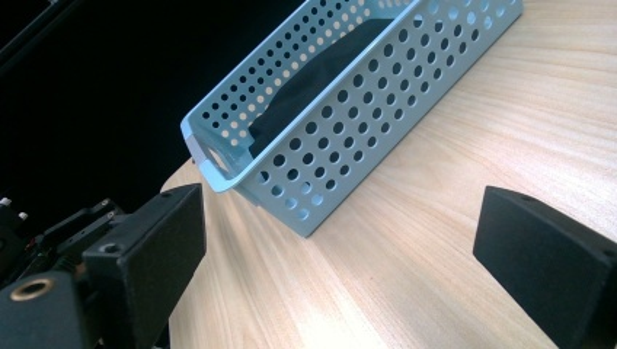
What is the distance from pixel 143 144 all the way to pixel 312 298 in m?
1.019

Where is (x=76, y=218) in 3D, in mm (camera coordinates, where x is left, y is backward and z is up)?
(196, -265, -38)

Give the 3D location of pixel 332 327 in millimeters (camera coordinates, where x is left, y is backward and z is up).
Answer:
(-15, -191, -93)

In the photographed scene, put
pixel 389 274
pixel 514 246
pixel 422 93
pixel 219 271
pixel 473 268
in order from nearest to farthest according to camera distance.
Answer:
pixel 514 246
pixel 473 268
pixel 389 274
pixel 422 93
pixel 219 271

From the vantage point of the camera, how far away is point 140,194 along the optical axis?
44.44 inches

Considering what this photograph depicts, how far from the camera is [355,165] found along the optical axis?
24.1 cm

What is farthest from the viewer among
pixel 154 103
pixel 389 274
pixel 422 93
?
pixel 154 103

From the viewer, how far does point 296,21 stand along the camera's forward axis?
378mm

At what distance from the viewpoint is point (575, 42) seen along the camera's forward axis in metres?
0.219

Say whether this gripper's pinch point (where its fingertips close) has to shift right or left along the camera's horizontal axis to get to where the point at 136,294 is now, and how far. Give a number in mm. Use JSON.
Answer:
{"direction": "left", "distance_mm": 43}

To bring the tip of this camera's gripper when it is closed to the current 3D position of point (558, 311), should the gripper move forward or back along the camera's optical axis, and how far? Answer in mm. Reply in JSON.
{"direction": "back", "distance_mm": 53}

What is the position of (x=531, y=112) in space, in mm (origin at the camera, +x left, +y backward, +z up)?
(-146, -204, 40)

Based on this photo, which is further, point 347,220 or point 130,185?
point 130,185

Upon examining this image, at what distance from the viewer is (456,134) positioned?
0.229 m

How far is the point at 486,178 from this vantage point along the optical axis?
19.4 cm

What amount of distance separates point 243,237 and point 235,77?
0.187 meters

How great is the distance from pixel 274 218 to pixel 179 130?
91.1 centimetres

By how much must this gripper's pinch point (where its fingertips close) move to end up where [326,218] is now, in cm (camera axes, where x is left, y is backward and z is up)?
(-0.6, -13.9, -2.9)

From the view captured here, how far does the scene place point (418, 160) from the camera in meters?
0.235

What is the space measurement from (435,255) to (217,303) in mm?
182

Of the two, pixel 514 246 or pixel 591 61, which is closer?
pixel 514 246

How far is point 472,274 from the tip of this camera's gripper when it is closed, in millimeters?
104

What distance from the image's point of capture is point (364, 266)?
0.672 ft

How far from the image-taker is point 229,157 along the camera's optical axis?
0.339 m

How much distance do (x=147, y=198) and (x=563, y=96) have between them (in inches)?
47.85

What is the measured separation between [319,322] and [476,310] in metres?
0.092

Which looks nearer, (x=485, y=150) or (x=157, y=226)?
(x=157, y=226)
